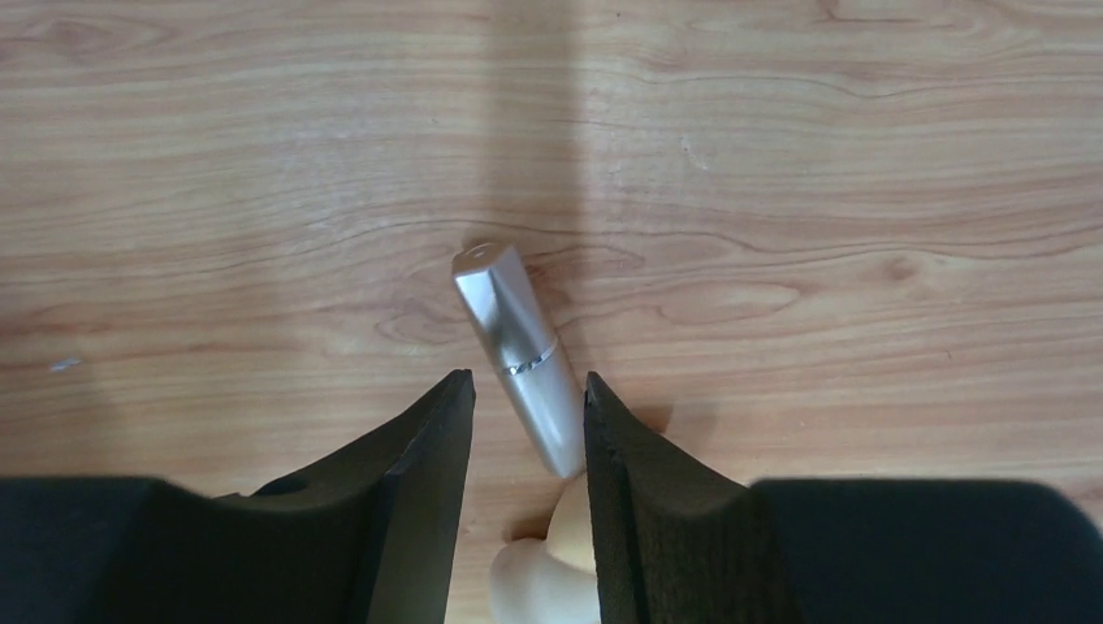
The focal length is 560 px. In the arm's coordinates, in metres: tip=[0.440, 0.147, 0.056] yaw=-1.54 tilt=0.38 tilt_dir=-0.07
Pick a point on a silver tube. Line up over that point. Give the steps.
Silver tube: at (520, 358)
Spot straight below the gripper: (524, 373)
Offset right in the picture ≈ -0.001 m
Offset up in the picture ≈ 0.006 m
Picture right, in the arm's axes = (cos(yaw), sin(yaw)) = (cos(-1.54), sin(-1.54)) = (0.031, -1.000)
Picture up, in the arm's axes = (-sin(yaw), cos(yaw)) = (1.000, 0.031)
Move = offset right × picture right + offset up × picture up = -0.001 × (0.031, -1.000) + 0.006 × (1.000, 0.031) = (0.006, 0.001) m
New position = tip + move = (0.440, 0.147) + (0.006, 0.001) = (0.446, 0.148) m
Length of the move = √(0.006² + 0.001²) = 0.006 m
Already lined up (within 0.02 m)? 0.006 < 0.02, so yes
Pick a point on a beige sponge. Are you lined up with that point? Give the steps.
Beige sponge: at (559, 572)
Spot straight below the gripper: (524, 373)
Offset right in the picture ≈ 0.011 m
Offset up in the picture ≈ -0.086 m
Picture right, in the arm's axes = (cos(yaw), sin(yaw)) = (cos(-1.54), sin(-1.54)) = (0.031, -1.000)
Picture up, in the arm's axes = (-sin(yaw), cos(yaw)) = (1.000, 0.031)
Move = offset right × picture right + offset up × picture up = 0.011 × (0.031, -1.000) + (-0.086) × (1.000, 0.031) = (-0.086, -0.014) m
New position = tip + move = (0.440, 0.147) + (-0.086, -0.014) = (0.354, 0.133) m
Length of the move = √((-0.086)² + (-0.014)²) = 0.087 m
Lined up (within 0.02 m)? 0.087 ≥ 0.02, so no
